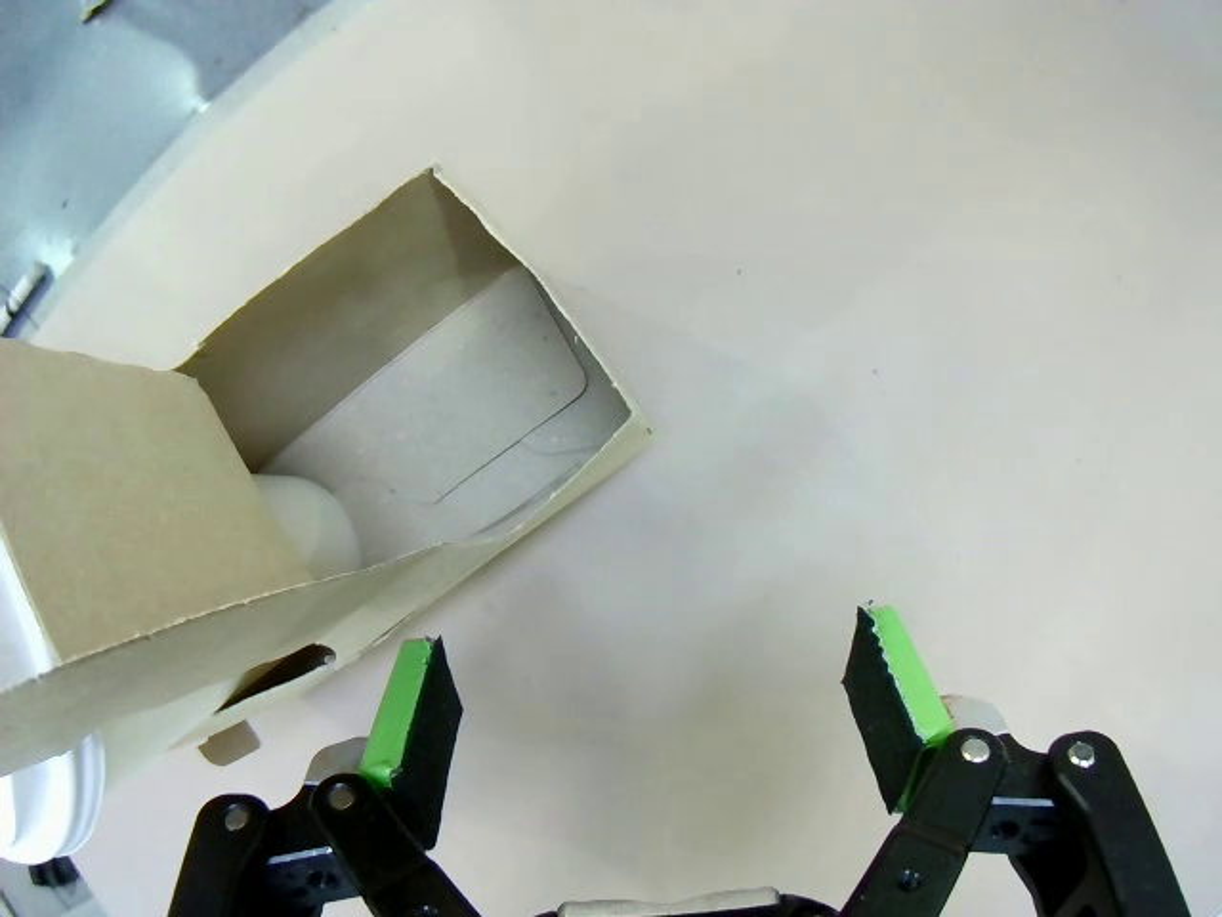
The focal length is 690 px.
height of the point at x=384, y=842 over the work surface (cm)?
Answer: It's 16.1 centimetres up.
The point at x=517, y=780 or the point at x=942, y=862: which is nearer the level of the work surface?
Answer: It's the point at x=517, y=780.
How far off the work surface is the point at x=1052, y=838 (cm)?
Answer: Its height is 14.4 centimetres.
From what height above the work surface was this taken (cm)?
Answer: The camera is at 23.9 centimetres.
